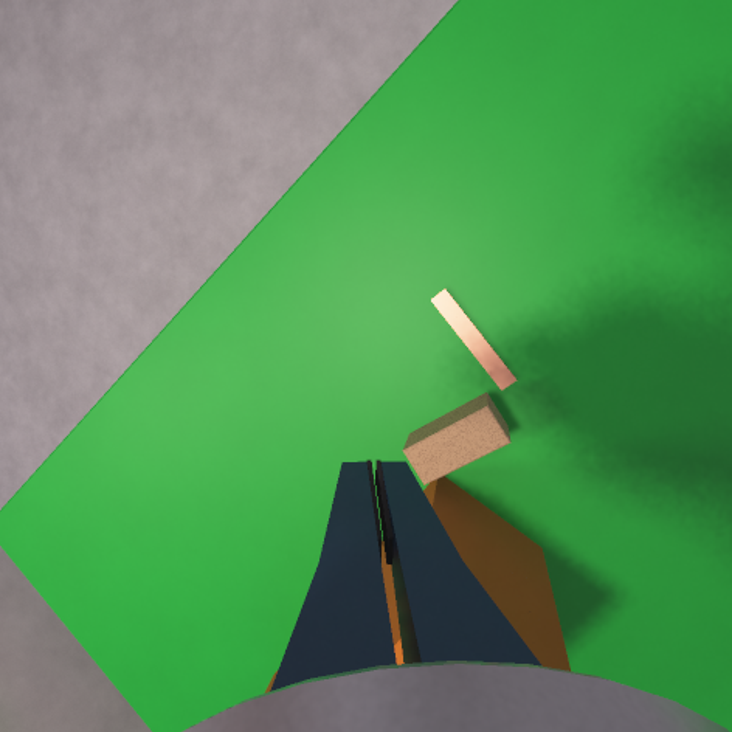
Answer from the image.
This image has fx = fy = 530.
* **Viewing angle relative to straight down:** 15 degrees
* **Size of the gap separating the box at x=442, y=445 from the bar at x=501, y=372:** 0.8 centimeters
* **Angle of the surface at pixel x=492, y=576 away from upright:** 0 degrees
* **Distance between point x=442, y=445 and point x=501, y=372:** 6.3 centimeters
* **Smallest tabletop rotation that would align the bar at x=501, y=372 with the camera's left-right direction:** 52 degrees
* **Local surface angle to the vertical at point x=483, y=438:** 90 degrees
